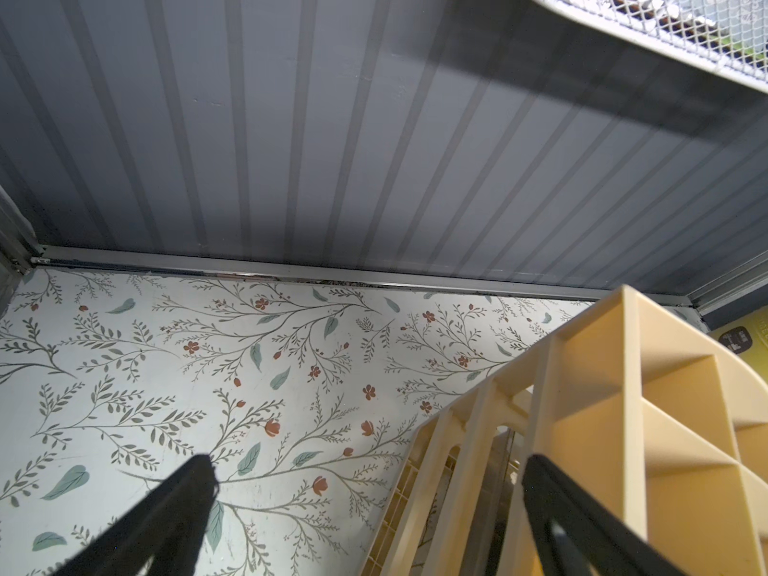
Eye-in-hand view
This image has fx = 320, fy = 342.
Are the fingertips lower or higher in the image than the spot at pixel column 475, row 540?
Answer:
In the image, the fingertips appear higher than the spot at pixel column 475, row 540.
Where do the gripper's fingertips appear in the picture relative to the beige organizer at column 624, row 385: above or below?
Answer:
In the picture, the gripper's fingertips are below the beige organizer at column 624, row 385.
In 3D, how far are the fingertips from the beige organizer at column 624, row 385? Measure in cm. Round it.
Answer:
Close to 12 cm.
